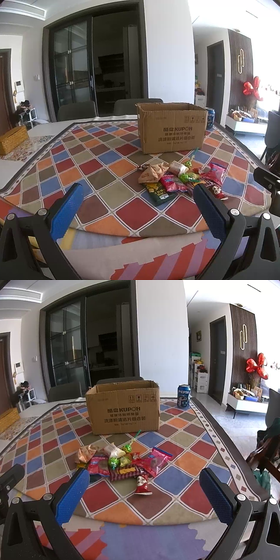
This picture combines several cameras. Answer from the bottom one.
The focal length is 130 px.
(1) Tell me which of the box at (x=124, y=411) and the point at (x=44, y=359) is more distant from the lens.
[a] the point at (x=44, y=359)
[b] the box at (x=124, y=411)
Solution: [a]
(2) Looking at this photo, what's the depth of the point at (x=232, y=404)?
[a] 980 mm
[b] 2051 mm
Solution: [b]
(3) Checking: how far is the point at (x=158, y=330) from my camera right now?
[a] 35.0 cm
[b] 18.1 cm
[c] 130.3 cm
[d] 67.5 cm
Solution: [c]
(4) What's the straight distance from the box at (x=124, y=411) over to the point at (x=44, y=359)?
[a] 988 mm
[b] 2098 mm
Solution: [b]
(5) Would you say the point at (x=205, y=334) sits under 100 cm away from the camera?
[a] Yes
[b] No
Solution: [b]
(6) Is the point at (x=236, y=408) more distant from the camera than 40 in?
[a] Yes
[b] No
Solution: [a]
